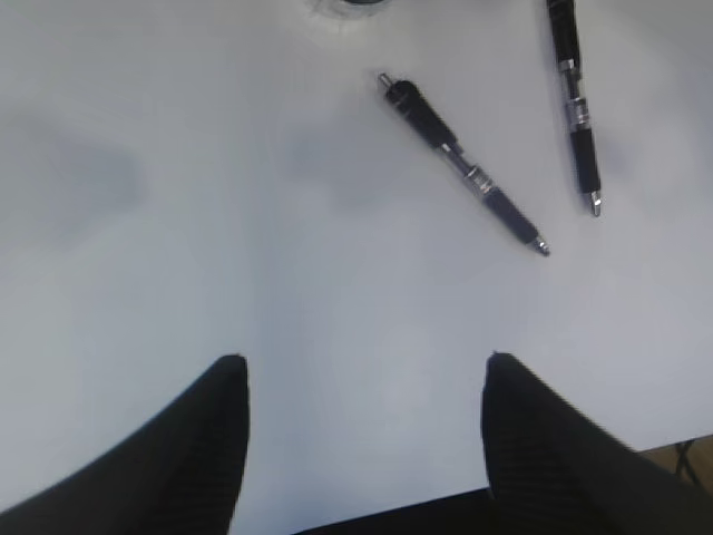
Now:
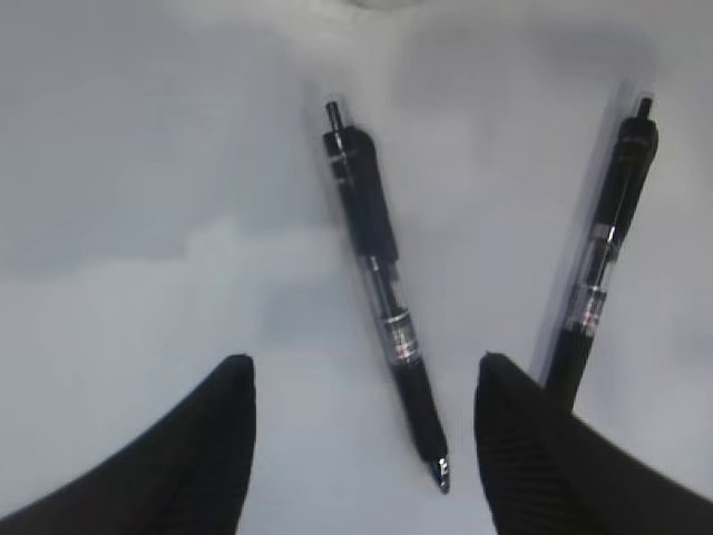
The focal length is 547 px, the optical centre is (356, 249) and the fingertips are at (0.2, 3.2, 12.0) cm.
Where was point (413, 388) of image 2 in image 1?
[501, 206]
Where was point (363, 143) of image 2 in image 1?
[408, 87]
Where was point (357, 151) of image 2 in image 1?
[407, 93]
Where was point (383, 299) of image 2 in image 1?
[461, 165]
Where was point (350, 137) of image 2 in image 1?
[400, 87]
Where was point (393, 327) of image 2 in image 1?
[473, 178]
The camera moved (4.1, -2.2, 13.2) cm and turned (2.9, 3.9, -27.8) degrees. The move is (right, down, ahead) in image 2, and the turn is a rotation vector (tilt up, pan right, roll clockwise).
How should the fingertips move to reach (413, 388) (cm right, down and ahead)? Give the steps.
Match in image 1: (501, 206)
Lens distortion: small
Corrected for the turn = (501, 206) rotated by (-2.9, -3.9, 27.8) degrees = (460, 296)
Disparity in y = 296 - 388 = -92 px
Pixels from centre = 296 - 249 = 47 px
Depth = (focal length * move down - pixels from centre * move ahead) / disparity = (547 * (-2.2) - 47 * 13.2) / (-92) = (-1203.4 - 620.4) / (-92) = -1823.8 / (-92) = 19.8 cm
Right of the camera = (x - centre x) * depth / focal length = (413 - 356) * 19.8 / 547 = 2.1 cm
Down from the camera = (y - centre y) * depth / focal length = (388 - 249) * 19.8 / 547 = 5.0 cm
Offset = (right, down, depth) - fingertips = (2.1, 5.0, 19.8) - (0.2, 3.2, 12.0) = (1.9, 1.8, 7.8) cm
Between the fingers? no
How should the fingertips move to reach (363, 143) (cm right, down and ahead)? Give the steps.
Match in image 1: (408, 87)
Lens distortion: small
Corrected for the turn = (408, 87) rotated by (-2.9, -3.9, 27.8) degrees = (433, 150)
Disparity in x = 433 - 363 = 70 px
Pixels from centre = 433 - 356 = 77 px
Depth = (focal length * move right - pixels from centre * move ahead) / disparity = (547 * 4.1 - 77 * 13.2) / 70 = (2242.7 - 1016.4) / 70 = 1226.3 / 70 = 17.5 cm
Right of the camera = (x - centre x) * depth / focal length = (363 - 356) * 17.5 / 547 = 0.2 cm
Down from the camera = (y - centre y) * depth / focal length = (143 - 249) * 17.5 / 547 = -3.4 cm
Offset = (right, down, depth) - fingertips = (0.2, -3.4, 17.5) - (0.2, 3.2, 12.0) = (0.0, -6.6, 5.5) cm
Between the fingers? no
